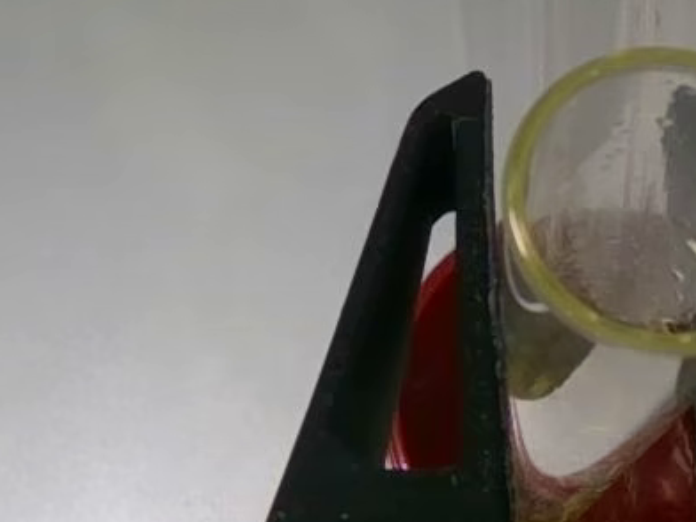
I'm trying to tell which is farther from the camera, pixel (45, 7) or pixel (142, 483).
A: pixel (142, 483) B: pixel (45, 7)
B: pixel (45, 7)

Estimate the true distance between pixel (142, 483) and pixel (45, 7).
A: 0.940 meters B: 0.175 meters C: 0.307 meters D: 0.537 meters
B: 0.175 meters

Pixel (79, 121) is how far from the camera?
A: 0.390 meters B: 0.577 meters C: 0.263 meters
A: 0.390 meters

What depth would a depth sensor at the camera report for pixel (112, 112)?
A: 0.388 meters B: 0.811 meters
A: 0.388 meters

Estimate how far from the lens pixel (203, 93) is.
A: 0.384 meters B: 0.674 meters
A: 0.384 meters

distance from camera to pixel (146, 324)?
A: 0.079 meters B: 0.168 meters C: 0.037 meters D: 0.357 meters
D: 0.357 meters

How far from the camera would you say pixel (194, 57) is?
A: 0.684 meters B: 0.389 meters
B: 0.389 meters

